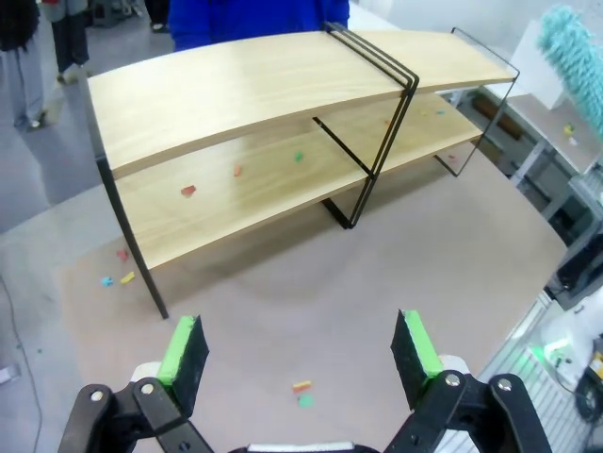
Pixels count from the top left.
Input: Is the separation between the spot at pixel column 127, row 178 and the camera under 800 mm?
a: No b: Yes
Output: b
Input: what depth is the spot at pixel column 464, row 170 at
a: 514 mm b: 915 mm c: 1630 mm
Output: b
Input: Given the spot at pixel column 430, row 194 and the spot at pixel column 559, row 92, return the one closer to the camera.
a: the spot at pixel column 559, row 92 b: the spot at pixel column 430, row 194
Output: b
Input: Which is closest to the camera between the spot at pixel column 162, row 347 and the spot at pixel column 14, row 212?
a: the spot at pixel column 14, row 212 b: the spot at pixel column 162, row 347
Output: b
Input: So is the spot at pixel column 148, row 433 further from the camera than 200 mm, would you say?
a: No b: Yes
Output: a
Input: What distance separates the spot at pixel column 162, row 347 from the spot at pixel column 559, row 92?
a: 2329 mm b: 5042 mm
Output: a
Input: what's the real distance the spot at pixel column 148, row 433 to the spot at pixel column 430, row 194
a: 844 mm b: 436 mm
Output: a
